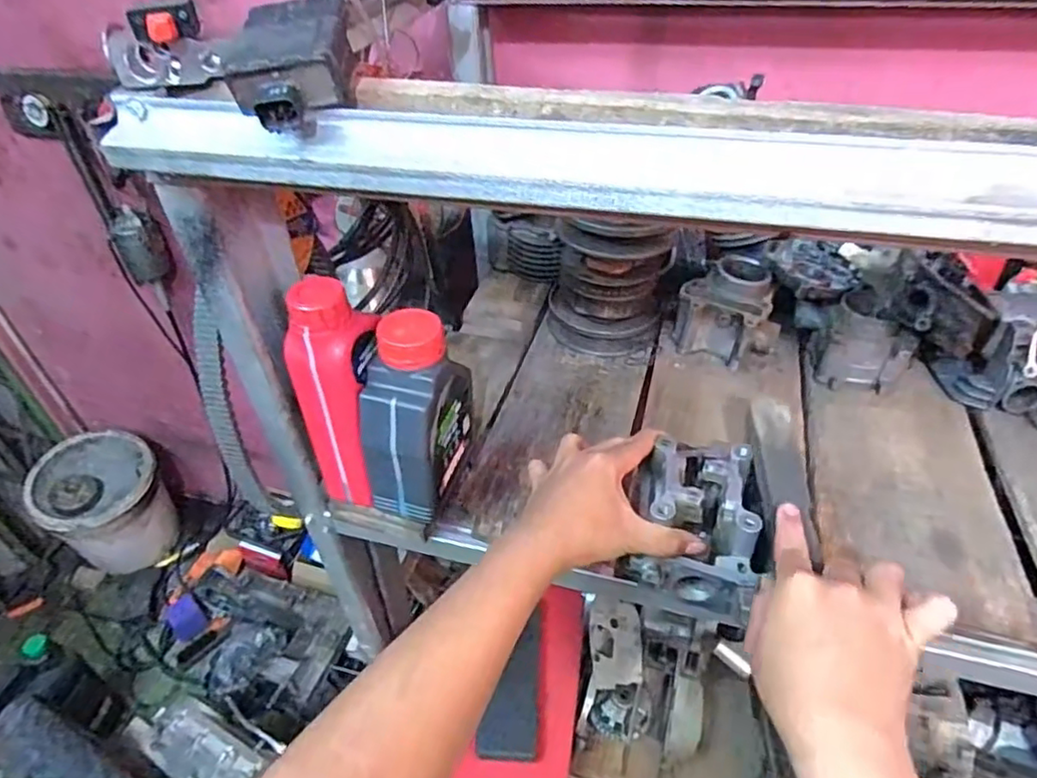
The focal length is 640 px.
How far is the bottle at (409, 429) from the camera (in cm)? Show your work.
Opposite edges: (418, 309), (418, 522)
Physical size ≈ 19.0 cm
Size in the image = 522 - 309 = 213 px
Depth = focal length · physical size / size in the image = 640 · 19.0 / 213 = 57.1 cm
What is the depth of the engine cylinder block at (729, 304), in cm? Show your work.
Opposite edges: (731, 253), (731, 368)
Physical size ≈ 14.0 cm
Size in the image = 368 - 253 = 115 px
Depth = focal length · physical size / size in the image = 640 · 14.0 / 115 = 77.9 cm
